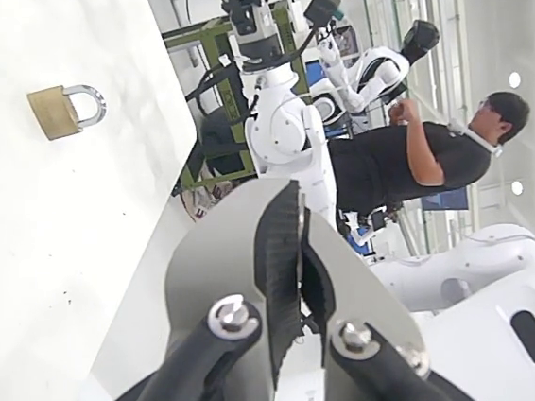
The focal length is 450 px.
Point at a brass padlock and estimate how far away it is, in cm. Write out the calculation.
Pixel: (51, 104)
Edges: (62, 86), (75, 132)
Span in the image = sqrt((75 - 62)^2 + (132 - 86)^2) = 48 px
Physical span: about 4.2 cm
Distance from the camera = focal length * physical span / span in the image = 450 * 4.2 / 48 = 39.4 cm
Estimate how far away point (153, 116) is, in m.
0.675
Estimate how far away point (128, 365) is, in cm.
158.4
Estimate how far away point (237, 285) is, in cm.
9.9
